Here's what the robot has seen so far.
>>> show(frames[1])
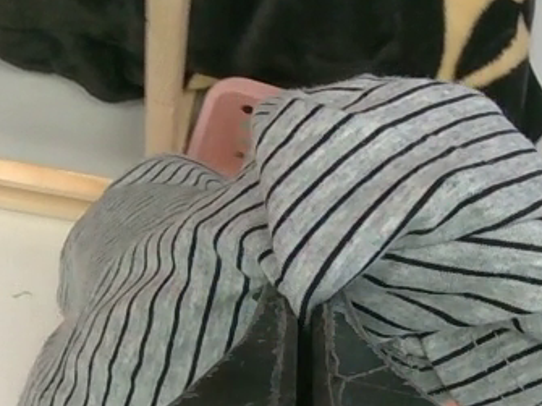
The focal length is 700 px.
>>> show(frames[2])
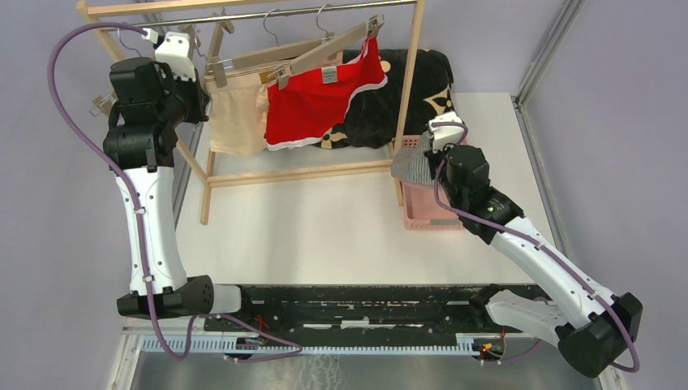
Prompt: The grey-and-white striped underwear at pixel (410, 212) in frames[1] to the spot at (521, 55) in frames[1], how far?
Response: roughly 11.8 inches

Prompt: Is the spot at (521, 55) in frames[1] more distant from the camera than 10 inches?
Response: yes

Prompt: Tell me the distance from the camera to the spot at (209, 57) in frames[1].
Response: roughly 16.4 inches

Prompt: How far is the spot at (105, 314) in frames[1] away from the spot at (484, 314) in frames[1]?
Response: roughly 3.1 inches

